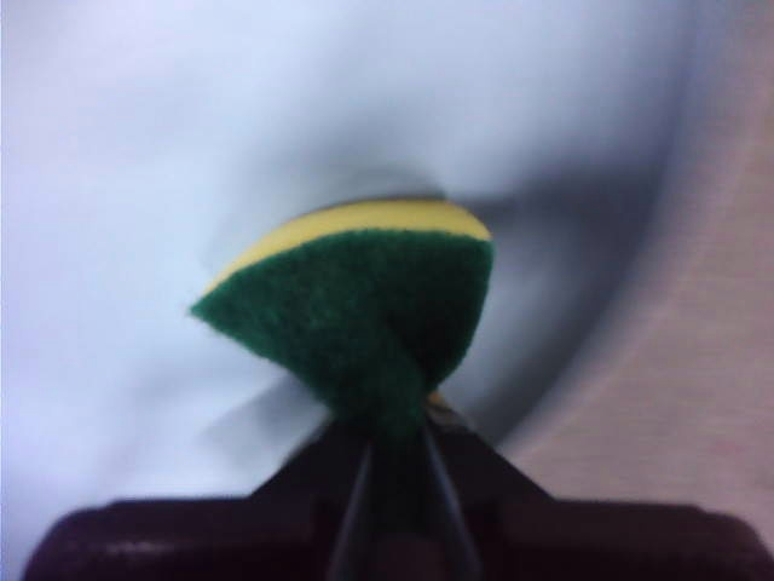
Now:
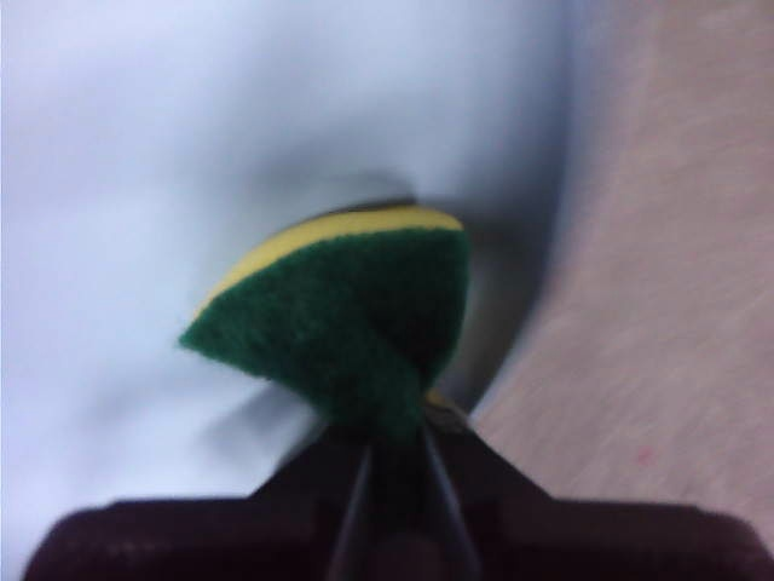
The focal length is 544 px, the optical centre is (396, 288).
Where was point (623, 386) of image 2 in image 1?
[707, 371]
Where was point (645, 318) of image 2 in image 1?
[734, 303]
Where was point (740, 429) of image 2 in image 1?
out of view
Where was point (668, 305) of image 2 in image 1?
[758, 291]
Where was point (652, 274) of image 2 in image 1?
[744, 258]
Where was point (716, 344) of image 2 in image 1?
out of view
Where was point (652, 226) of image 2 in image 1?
[746, 209]
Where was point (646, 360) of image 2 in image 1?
[732, 345]
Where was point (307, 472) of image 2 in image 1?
on the gripper
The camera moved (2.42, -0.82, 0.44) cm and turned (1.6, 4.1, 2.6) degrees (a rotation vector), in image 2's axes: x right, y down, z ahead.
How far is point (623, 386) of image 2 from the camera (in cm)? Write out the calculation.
Match in image 1: (707, 371)
Lens distortion: small
With the camera's turn undone = (707, 371) rotated by (-1.6, -4.1, -2.6) degrees = (662, 370)
Shift in x = 662 − 623 = 39 px
Pixels from centre = 662 − 396 = 266 px
Depth = (focal length × move right − pixels from centre × move ahead) ÷ shift = (544 × 2.42 − 266 × 0.44) ÷ 39 = (1316.48 − 117.04) ÷ 39 = 1199.44 ÷ 39 = 30.8 cm
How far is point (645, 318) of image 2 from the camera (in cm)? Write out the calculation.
Match in image 1: (734, 303)
Lens distortion: small
With the camera's turn undone = (734, 303) rotated by (-1.6, -4.1, -2.6) degrees = (683, 303)
Shift in x = 683 − 645 = 38 px
Pixels from centre = 683 − 396 = 287 px
Depth = (focal length × move right − pixels from centre × move ahead) ÷ shift = (544 × 2.42 − 287 × 0.44) ÷ 38 = (1316.48 − 126.28) ÷ 38 = 1190.2 ÷ 38 = 31.3 cm
